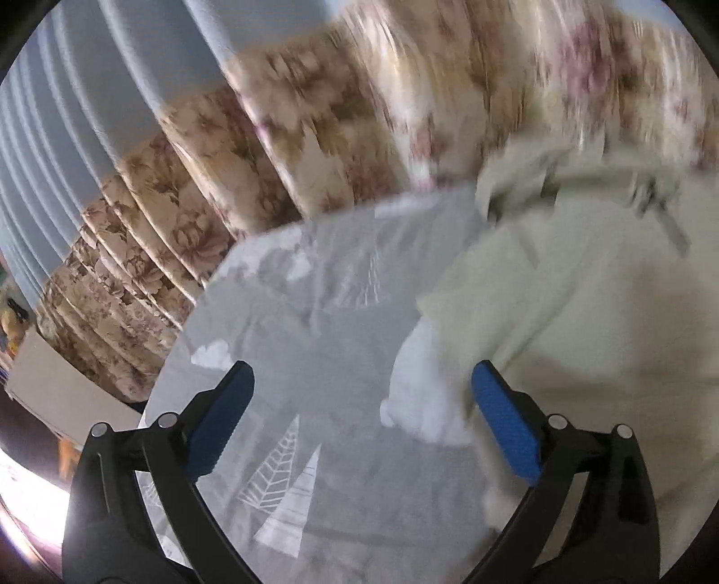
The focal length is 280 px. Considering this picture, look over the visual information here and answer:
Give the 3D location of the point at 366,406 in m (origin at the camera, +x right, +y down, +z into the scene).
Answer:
(0.004, 0.076, 0.167)

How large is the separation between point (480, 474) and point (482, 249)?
16.1 cm

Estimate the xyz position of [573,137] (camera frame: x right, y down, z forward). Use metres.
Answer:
(0.310, -0.218, 0.267)

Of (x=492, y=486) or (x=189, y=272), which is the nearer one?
(x=492, y=486)

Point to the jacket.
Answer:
(584, 315)

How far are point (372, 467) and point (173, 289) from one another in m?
0.664

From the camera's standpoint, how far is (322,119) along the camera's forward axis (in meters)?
0.335

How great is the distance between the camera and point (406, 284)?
22.6cm

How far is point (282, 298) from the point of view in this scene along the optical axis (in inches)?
10.88

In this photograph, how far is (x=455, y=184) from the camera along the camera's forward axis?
0.999 feet

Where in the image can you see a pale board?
(59, 387)

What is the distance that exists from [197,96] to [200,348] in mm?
349

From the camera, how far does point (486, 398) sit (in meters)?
0.096

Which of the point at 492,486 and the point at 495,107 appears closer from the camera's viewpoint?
the point at 492,486

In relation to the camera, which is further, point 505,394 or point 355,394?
point 355,394

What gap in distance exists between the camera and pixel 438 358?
171mm

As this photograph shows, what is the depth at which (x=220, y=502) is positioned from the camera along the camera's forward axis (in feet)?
0.462

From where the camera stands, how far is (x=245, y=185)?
388mm

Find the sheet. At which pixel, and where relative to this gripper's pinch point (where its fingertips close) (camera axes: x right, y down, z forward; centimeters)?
[315, 360], offset (-3.4, 2.1, 7.7)

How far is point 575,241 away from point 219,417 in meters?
0.231
